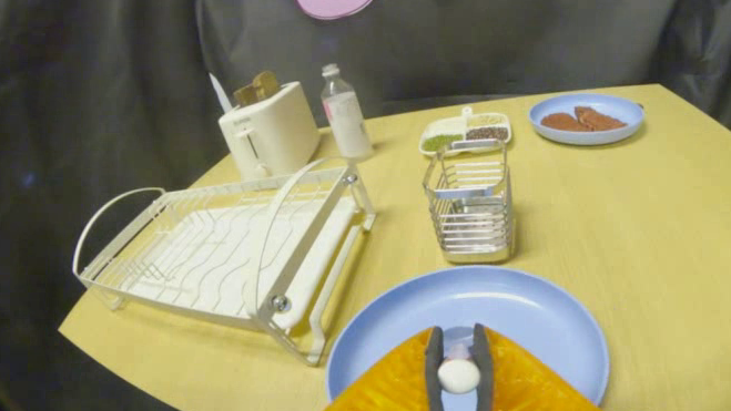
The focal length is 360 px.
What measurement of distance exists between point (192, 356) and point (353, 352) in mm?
233

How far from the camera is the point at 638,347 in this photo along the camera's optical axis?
0.20 meters

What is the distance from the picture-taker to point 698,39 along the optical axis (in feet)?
1.76

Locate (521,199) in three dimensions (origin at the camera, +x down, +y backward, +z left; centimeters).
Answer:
(-0.7, -42.2, -19.3)

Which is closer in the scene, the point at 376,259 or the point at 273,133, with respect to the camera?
the point at 376,259

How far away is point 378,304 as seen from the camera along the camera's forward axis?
1.031 feet

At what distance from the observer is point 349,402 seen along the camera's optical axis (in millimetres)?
95

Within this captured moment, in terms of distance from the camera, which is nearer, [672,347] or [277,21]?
[672,347]

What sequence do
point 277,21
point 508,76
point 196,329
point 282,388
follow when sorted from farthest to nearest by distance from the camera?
1. point 277,21
2. point 508,76
3. point 196,329
4. point 282,388

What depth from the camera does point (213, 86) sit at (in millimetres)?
1180

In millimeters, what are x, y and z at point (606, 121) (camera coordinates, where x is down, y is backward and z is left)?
(-161, -487, -388)

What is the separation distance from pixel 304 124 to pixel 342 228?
0.39 m

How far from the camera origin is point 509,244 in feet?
1.12

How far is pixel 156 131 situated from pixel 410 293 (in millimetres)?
1055

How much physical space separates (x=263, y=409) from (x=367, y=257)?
0.23 meters

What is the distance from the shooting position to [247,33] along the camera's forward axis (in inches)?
39.56

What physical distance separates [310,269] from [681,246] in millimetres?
402

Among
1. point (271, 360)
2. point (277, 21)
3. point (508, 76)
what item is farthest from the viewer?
point (277, 21)

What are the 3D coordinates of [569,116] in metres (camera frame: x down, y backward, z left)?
(-0.180, -0.543, -0.349)

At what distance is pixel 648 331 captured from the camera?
0.693 feet

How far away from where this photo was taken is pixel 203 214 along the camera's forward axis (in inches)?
26.23

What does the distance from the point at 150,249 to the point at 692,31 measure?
1389 mm

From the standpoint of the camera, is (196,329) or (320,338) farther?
(196,329)
